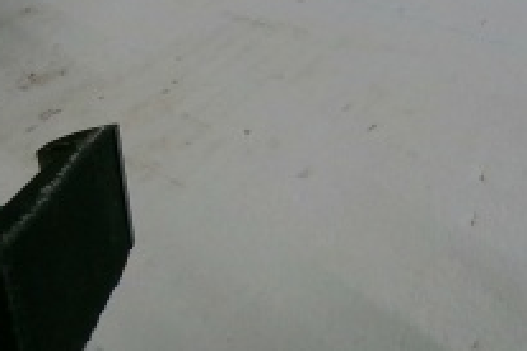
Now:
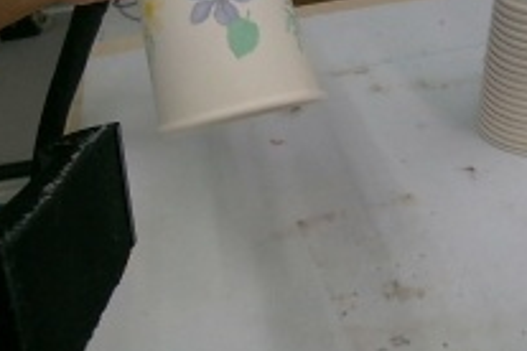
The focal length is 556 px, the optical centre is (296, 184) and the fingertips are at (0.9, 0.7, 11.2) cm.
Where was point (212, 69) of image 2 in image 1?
out of view
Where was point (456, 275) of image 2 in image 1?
[98, 45]
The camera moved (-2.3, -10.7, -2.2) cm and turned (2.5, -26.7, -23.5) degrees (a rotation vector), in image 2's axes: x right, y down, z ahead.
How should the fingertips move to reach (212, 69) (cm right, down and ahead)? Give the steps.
Match in image 1: out of view, so can't triangulate
Depth ≈ 17.8 cm
Right of the camera = (x − centre x) × depth / focal length = (212 − 296) × 17.8 / 556 = -2.7 cm
Down from the camera = (y − centre y) × depth / focal length = (69 − 184) × 17.8 / 556 = -3.7 cm
Offset = (right, down, depth) − fingertips = (-2.7, -3.7, 17.8) − (0.9, 0.7, 11.2) = (-3.6, -4.4, 6.6) cm
Between the fingers? no
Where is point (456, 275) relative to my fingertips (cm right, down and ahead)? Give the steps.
Match in image 1: (98, 45)
Lens distortion: small
Without the rotation = (98, 45) rotated by (-2.5, 26.7, 23.5) degrees = (423, 61)
Shift in y = 61 − 275 = -214 px
Pixels from centre = 61 − 184 = -123 px
Depth = (focal length × move down − pixels from centre × move ahead) / shift = (556 × (-10.7) − (-123) × (-2.2)) / (-214) = (-5949.2 − 270.6) / (-214) = -6219.8 / (-214) = 29.1 cm
Right of the camera = (x − centre x) × depth / focal length = (456 − 296) × 29.1 / 556 = 8.4 cm
Down from the camera = (y − centre y) × depth / focal length = (275 − 184) × 29.1 / 556 = 4.8 cm
Offset = (right, down, depth) − fingertips = (8.4, 4.8, 29.1) − (0.9, 0.7, 11.2) = (7.5, 4.1, 17.9) cm
Between the fingers? no
